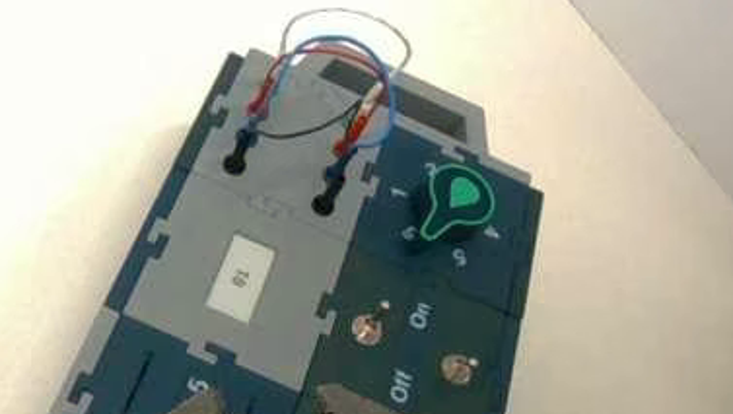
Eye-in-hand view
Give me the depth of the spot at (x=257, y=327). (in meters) 0.443 meters
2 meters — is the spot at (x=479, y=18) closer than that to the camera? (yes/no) Yes
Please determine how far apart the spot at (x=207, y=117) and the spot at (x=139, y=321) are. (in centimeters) 14.5 centimeters
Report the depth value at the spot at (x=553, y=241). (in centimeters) 65.4 centimeters
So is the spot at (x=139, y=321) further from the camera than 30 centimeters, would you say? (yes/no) Yes
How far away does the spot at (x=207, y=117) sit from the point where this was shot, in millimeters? 508 millimeters
